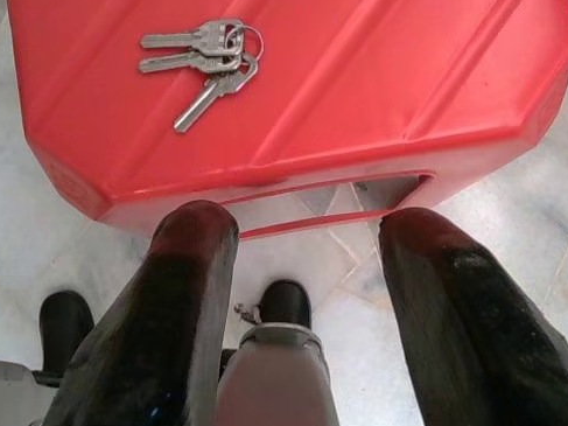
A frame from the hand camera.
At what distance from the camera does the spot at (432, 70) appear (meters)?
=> Maybe 0.22 m.
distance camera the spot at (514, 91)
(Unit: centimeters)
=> Depth: 22 cm.
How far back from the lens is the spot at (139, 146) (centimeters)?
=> About 22 cm.
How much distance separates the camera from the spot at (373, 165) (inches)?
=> The spot at (373, 165) sits about 9 in away.
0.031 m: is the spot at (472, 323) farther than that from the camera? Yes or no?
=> yes
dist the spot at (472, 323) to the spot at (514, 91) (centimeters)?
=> Looks like 19 cm.
